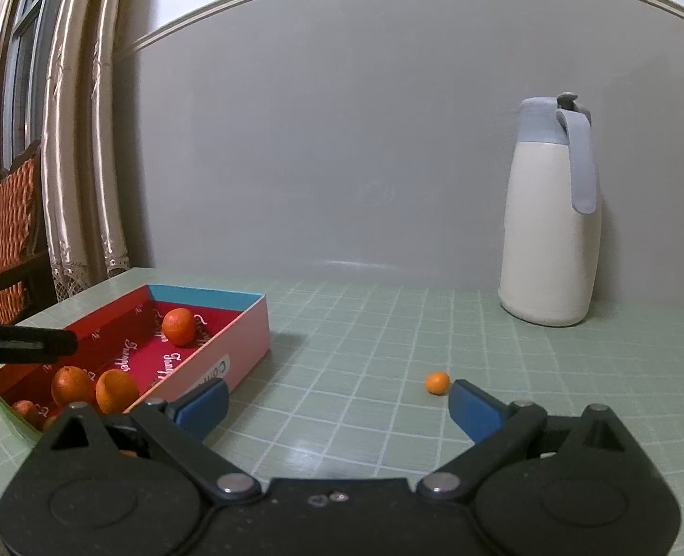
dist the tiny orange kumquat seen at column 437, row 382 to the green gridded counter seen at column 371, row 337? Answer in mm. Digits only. 115
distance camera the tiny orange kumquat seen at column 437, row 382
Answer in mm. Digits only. 263
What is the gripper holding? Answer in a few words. Nothing
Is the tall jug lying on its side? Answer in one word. No
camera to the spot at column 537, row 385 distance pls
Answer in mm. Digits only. 265
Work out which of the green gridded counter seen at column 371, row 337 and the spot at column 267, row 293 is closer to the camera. green gridded counter seen at column 371, row 337
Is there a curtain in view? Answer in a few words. Yes, on the left
